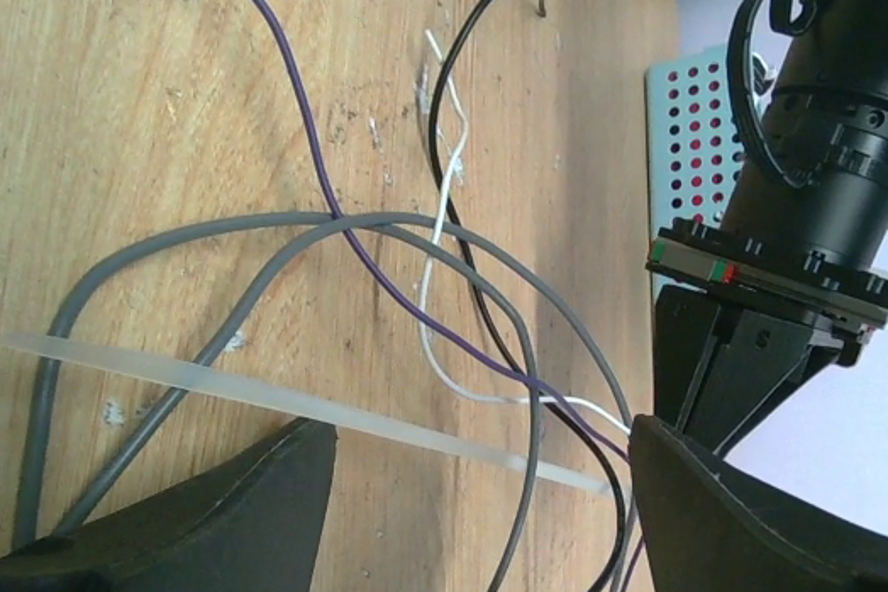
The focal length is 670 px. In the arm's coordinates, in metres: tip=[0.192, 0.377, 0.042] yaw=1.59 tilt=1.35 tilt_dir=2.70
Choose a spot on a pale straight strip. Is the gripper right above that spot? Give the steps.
Pale straight strip: pixel (163, 370)
Where the gripper would land: (335, 435)
Offset right in the image ≈ -0.053 m
Offset up in the image ≈ 0.009 m
Image right, in the arm's axes = (cos(yaw), sin(yaw)) = (cos(1.59), sin(1.59)) = (-0.019, 1.000)
Image up, in the arm's axes = (-sin(yaw), cos(yaw)) = (-1.000, -0.019)
Move = offset right · image right + offset up · image up = -0.053 · (-0.019, 1.000) + 0.009 · (-1.000, -0.019) = (-0.008, -0.053) m
Goal = tip + move = (0.192, 0.377) + (-0.008, -0.053) = (0.184, 0.324) m
Distance to move = √((-0.008)² + (-0.053)²) = 0.054 m
Lined up (within 0.02 m)? 0.054 ≥ 0.02, so no
